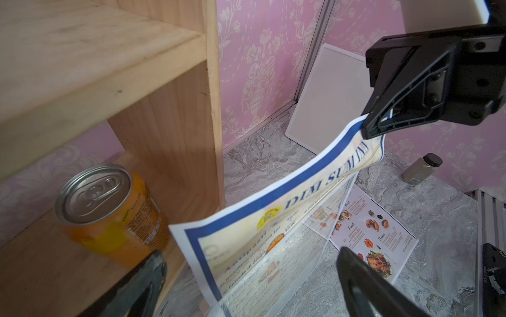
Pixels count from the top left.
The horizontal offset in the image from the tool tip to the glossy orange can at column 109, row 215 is 10.9cm to the left.
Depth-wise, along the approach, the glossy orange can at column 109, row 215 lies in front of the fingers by 4.0cm.
